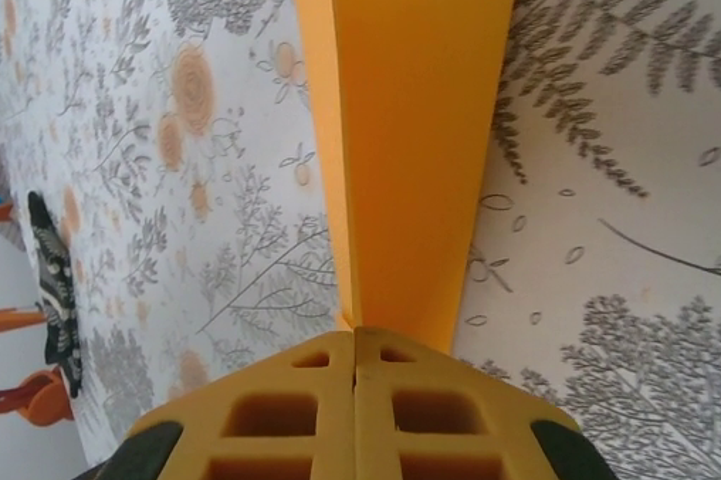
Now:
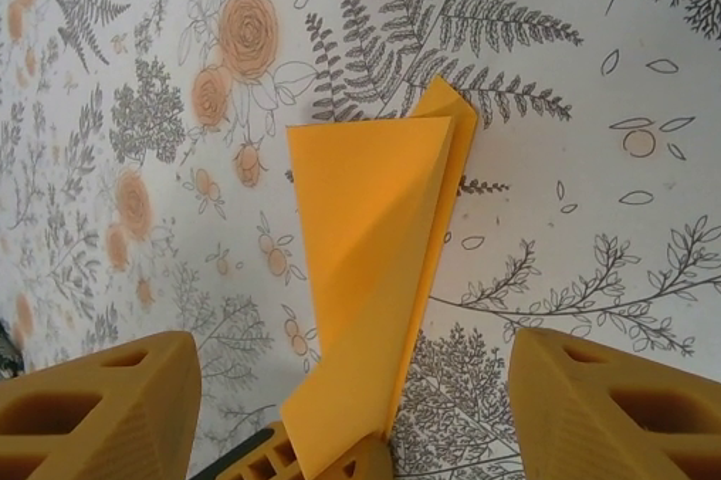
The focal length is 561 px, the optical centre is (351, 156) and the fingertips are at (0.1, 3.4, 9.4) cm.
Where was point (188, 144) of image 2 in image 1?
[268, 8]
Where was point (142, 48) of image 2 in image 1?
out of view
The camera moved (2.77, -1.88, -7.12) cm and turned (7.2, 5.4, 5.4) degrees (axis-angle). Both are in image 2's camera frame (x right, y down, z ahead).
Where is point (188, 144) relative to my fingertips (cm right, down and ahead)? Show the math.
Same point in image 1: (268, 8)
Lens distortion: small
Corrected for the turn = (268, 8) rotated by (-7.2, -5.4, -5.4) degrees = (205, 90)
Shift in y = 90 - 144 = -54 px
Pixels from centre = 90 - 156 = -66 px
Depth = (focal length * move down - pixels from centre * move ahead) / shift = (561 * (-1.88) - (-66) * (-7.12)) / (-54) = (-1054.68 - 469.92) / (-54) = -1524.6 / (-54) = 28.2 cm
Right of the camera = (x - centre x) * depth / focal length = (188 - 351) * 28.2 / 561 = -8.2 cm
Down from the camera = (y - centre y) * depth / focal length = (144 - 156) * 28.2 / 561 = -0.6 cm
From the fingertips = (right, down, depth) - fingertips = (-8.2, -0.6, 28.2) - (0.1, 3.4, 9.4) = (-8.3, -4.0, 18.8) cm
Between the fingers? no
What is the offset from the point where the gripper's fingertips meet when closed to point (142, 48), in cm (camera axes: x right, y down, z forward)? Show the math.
Same point in image 1: out of view, so can't triangulate
Estimated depth: about 29.7 cm
Right of the camera = (x - centre x) * depth / focal length = (142 - 351) * 29.7 / 561 = -11.1 cm
Down from the camera = (y - centre y) * depth / focal length = (48 - 156) * 29.7 / 561 = -5.7 cm
From the fingertips = (right, down, depth) - fingertips = (-11.1, -5.7, 29.7) - (0.1, 3.4, 9.4) = (-11.2, -9.1, 20.3) cm
Between the fingers? no
